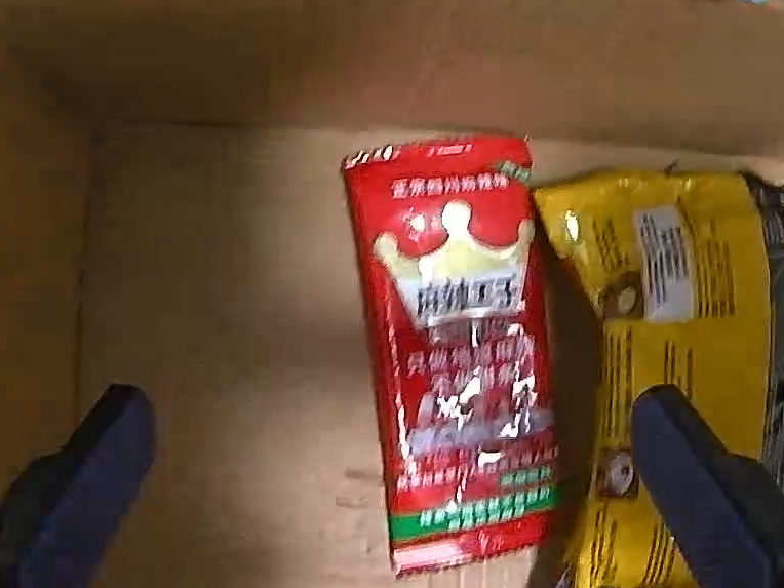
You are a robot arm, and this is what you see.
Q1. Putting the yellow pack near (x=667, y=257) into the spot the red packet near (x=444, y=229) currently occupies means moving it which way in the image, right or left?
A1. Left

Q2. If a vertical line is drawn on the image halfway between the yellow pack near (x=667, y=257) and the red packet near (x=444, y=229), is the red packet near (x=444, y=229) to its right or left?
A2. Left

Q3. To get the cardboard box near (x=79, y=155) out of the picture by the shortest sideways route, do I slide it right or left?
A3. Left

